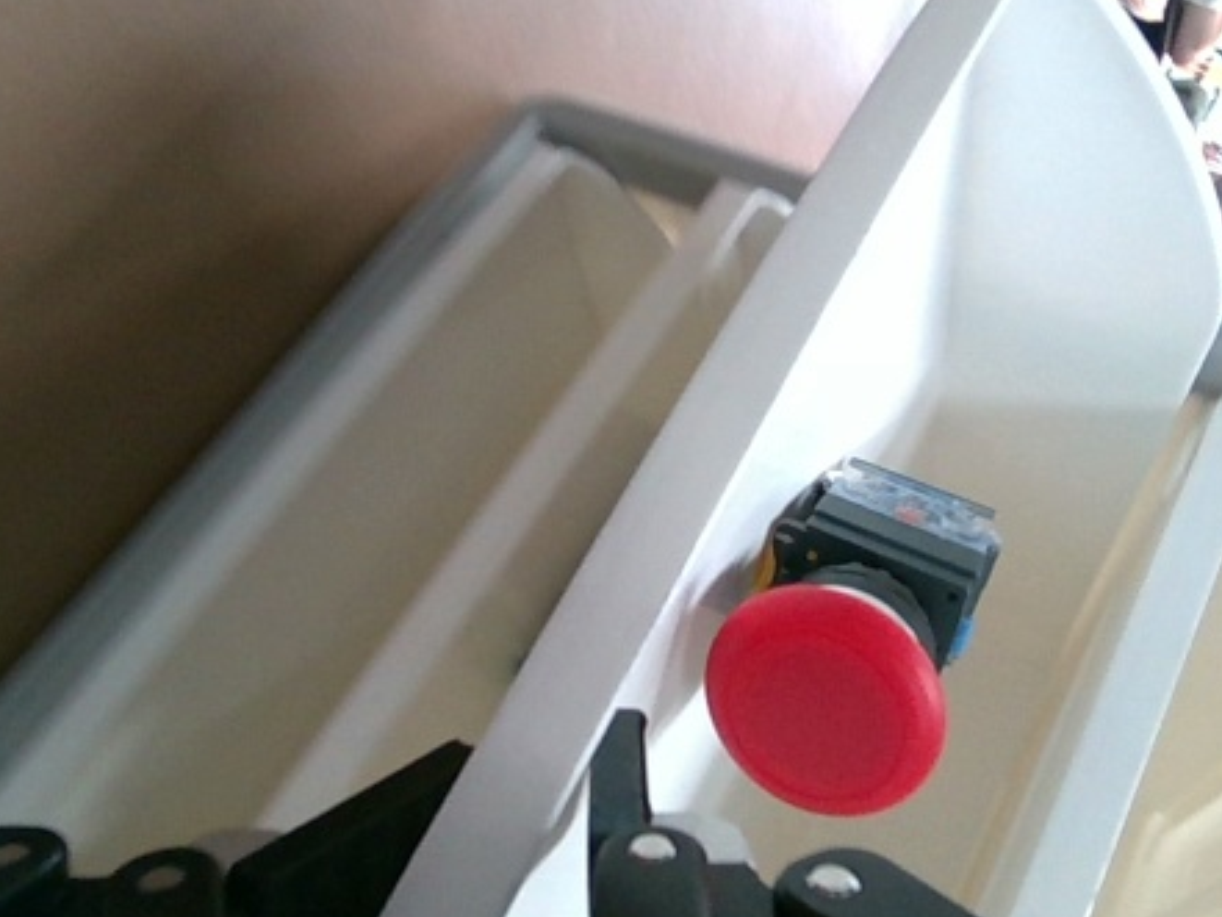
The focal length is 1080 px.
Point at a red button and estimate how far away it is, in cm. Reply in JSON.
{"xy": [827, 702], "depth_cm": 17.2}
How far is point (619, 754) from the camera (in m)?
0.141
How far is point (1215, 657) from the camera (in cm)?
32.6
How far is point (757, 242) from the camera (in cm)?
28.8
